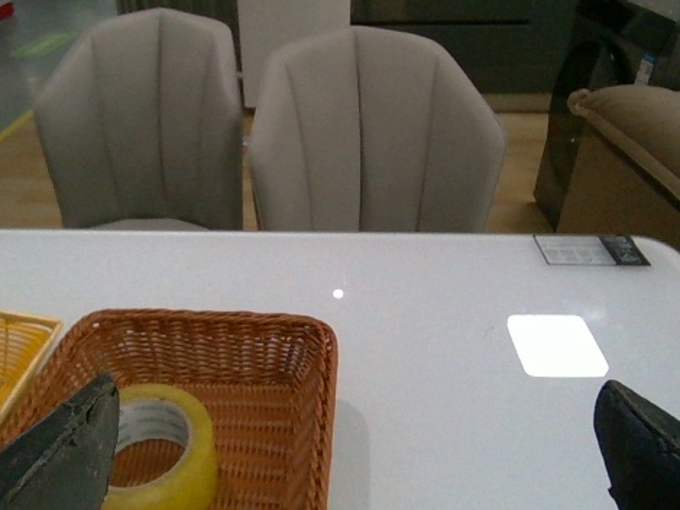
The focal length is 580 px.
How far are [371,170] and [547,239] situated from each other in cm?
34.3

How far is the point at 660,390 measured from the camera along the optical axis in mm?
592

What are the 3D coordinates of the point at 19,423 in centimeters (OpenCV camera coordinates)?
(-24.4, 12.8, 42.2)

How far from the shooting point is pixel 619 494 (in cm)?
9.2

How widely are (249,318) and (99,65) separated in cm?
79.5

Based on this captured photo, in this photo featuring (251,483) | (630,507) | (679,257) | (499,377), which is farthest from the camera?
(679,257)

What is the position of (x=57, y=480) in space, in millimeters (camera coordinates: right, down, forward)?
(-39, 31, 76)

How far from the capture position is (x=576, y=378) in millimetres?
599

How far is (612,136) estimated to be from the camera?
140.3 cm

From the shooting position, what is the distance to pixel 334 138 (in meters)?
1.02

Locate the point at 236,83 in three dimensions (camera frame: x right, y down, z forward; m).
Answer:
(-0.195, -0.322, 1.079)

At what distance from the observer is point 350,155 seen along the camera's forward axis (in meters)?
1.03

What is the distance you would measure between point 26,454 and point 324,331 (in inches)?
17.26

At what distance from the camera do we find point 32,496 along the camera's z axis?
71 mm

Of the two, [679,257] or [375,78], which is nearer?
[679,257]

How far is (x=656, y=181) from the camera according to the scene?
1.29m

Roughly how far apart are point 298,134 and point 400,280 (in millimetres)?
386

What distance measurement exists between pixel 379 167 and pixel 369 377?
0.55 m

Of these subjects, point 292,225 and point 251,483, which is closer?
point 251,483

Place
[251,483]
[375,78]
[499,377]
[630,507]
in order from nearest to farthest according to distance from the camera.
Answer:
[630,507] → [251,483] → [499,377] → [375,78]

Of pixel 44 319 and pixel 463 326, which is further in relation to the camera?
pixel 463 326

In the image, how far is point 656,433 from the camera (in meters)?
0.09

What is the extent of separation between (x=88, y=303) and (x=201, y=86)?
0.55 metres
